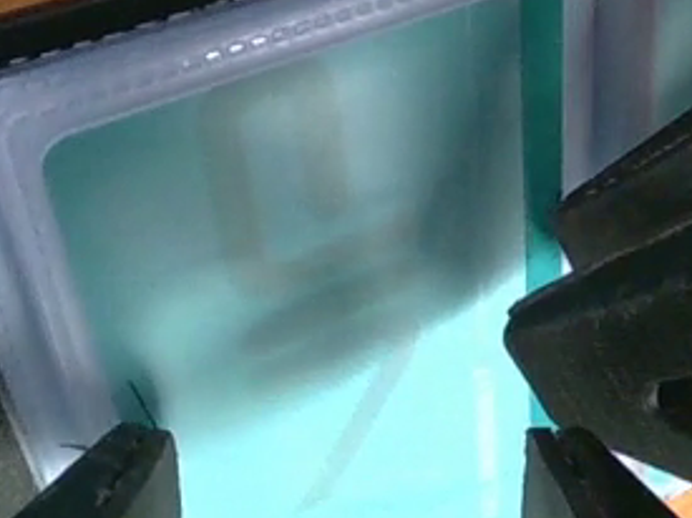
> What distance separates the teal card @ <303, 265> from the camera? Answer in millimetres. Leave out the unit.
101
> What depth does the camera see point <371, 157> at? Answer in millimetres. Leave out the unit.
98
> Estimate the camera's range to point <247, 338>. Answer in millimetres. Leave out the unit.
103
